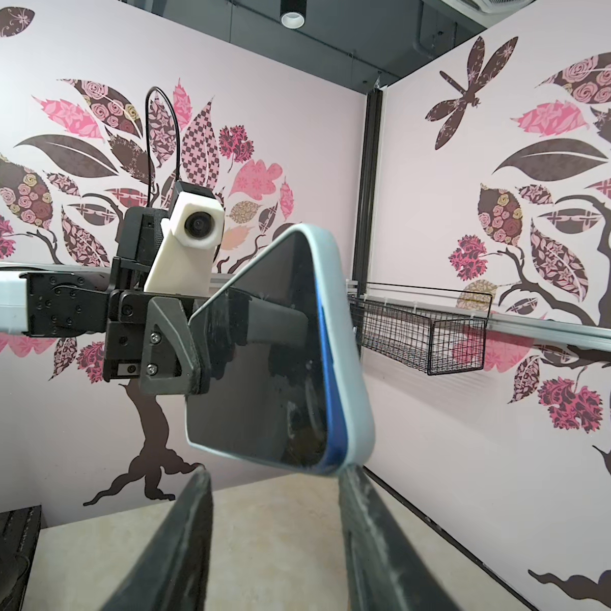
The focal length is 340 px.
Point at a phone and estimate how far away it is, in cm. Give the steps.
Pixel: (280, 408)
Opposite edges: (246, 265), (288, 468)
Apparent size = sqrt((288 - 246)**2 + (468 - 265)**2) = 207 px
Actual size ~ 7.4 cm
Distance from the camera = focal length * actual size / apparent size = 340 * 7.4 / 207 = 12.2 cm
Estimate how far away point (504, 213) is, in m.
0.637
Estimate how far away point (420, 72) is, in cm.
80.7
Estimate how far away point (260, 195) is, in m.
0.834
